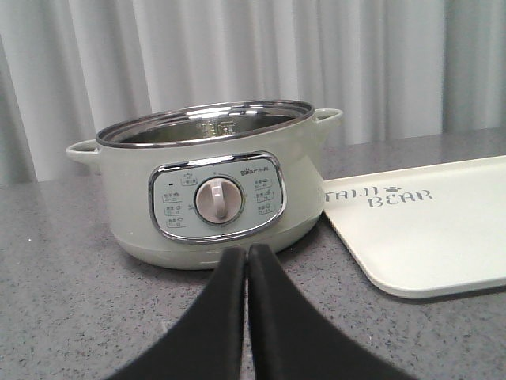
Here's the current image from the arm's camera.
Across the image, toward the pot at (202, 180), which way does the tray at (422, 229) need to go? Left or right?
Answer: Left
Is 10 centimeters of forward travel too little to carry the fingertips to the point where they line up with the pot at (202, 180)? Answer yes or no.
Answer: Yes
